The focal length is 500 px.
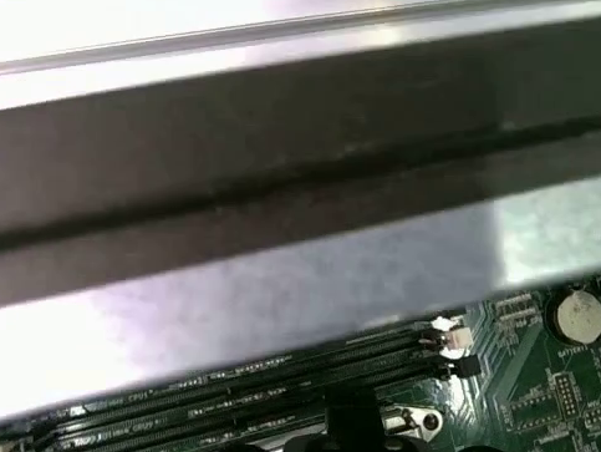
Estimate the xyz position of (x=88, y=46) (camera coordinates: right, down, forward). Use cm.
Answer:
(-8.7, -7.4, 20.5)

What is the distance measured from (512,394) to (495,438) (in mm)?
17

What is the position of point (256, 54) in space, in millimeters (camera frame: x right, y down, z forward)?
(-18, -73, 210)

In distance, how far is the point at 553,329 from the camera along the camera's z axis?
0.607 feet

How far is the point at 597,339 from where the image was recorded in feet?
0.610

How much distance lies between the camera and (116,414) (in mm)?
168

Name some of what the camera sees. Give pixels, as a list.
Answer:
- case wall [300,160]

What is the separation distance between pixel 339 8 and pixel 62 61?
0.390ft

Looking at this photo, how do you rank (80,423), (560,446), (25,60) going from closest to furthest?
(80,423), (560,446), (25,60)

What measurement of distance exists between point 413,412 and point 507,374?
0.039 metres

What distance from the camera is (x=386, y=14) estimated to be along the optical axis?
0.715 ft

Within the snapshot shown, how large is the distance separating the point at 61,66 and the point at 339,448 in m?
0.181

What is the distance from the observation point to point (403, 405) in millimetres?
177

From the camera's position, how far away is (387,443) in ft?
0.367

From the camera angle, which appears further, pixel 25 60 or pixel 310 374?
pixel 25 60

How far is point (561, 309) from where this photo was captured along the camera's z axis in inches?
7.18

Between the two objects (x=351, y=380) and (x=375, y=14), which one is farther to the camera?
(x=375, y=14)

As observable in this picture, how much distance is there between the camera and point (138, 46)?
20.6 centimetres
